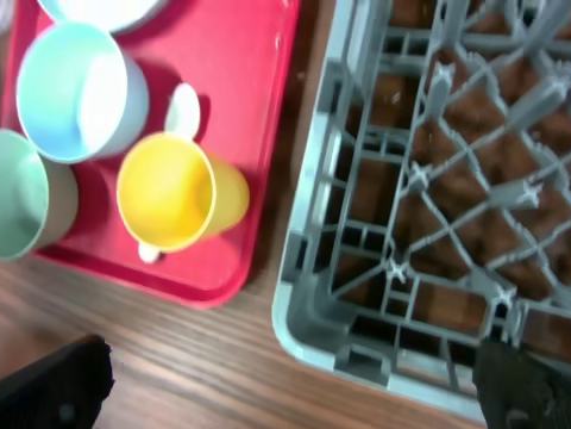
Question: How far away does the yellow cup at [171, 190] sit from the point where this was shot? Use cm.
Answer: Roughly 30.4 cm.

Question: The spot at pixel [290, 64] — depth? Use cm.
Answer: Roughly 31.8 cm.

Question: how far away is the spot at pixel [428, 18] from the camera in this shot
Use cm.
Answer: Roughly 27.7 cm.

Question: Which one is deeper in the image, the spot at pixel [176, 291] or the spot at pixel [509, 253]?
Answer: The spot at pixel [176, 291].

